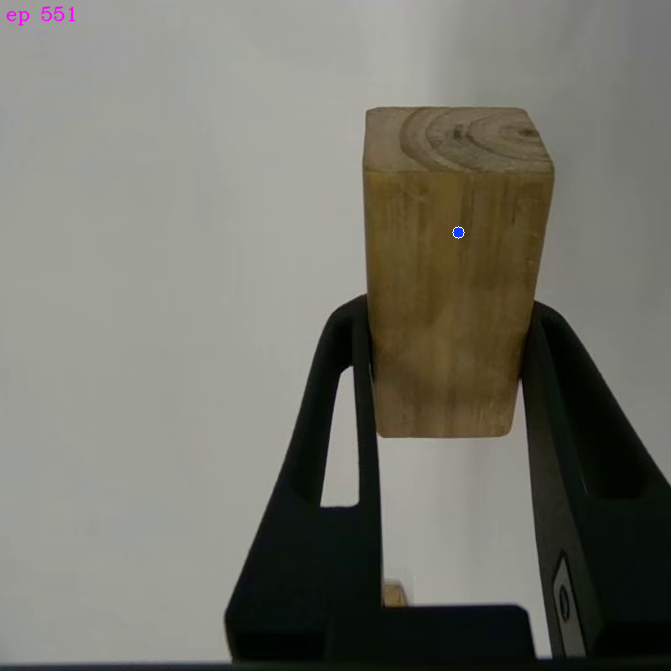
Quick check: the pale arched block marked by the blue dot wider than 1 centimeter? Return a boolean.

True

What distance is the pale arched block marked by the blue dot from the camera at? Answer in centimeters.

9.9 centimeters.

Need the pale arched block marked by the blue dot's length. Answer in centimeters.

6.5 centimeters.

